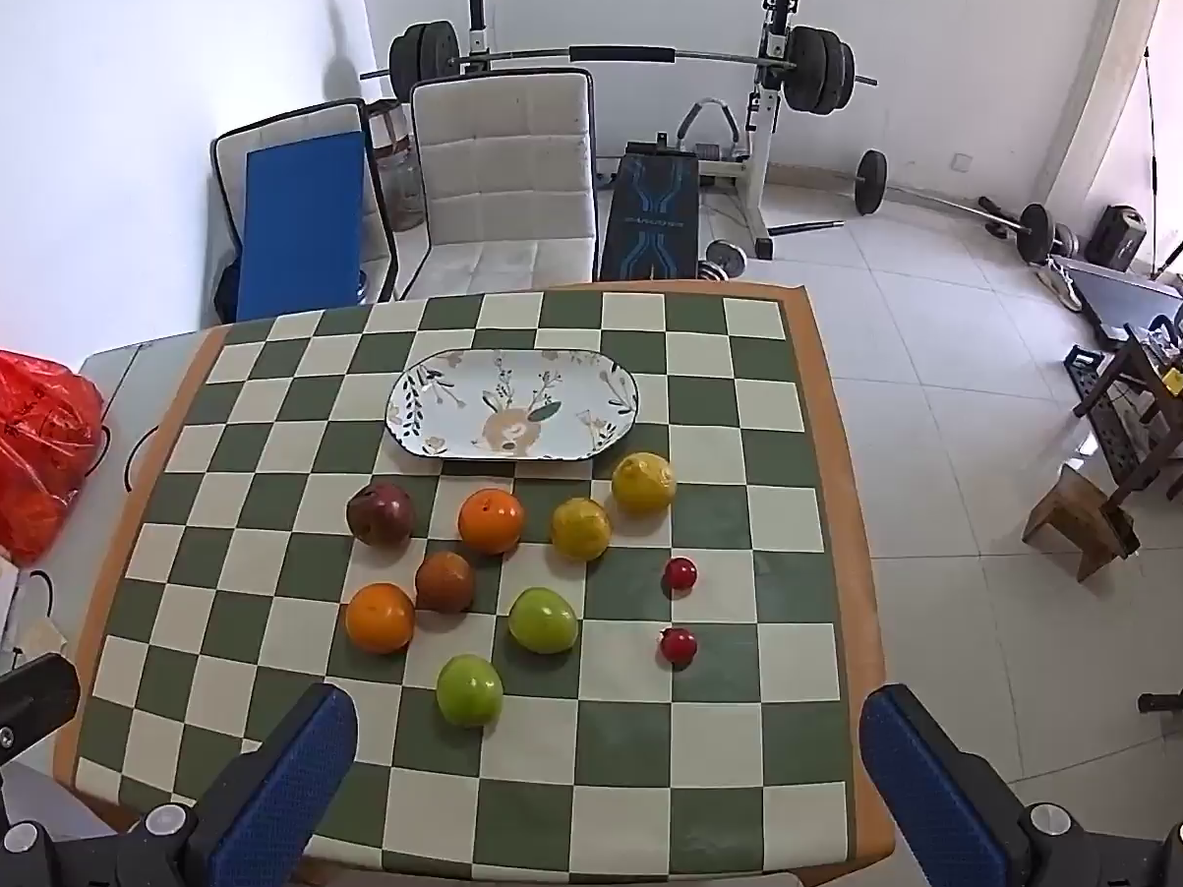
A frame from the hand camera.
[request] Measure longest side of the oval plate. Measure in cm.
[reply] 27.9cm, roughly.
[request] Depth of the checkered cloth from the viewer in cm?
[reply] 47.8cm.
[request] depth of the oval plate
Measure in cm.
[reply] Around 66.5cm.
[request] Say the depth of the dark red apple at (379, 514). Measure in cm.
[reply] Maybe 53.7cm.
